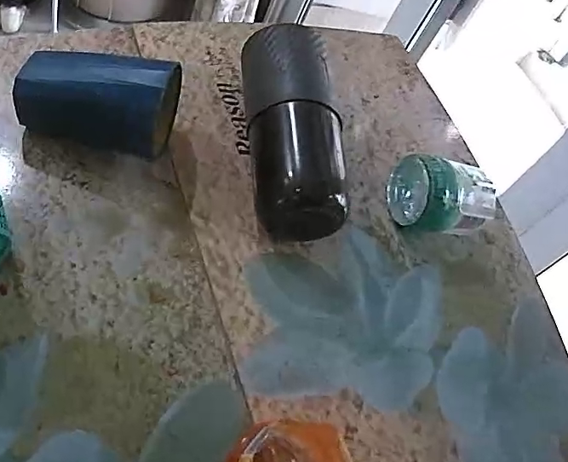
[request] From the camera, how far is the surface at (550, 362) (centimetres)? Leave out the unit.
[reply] 43
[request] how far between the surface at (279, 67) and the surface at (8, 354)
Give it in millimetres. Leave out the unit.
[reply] 285
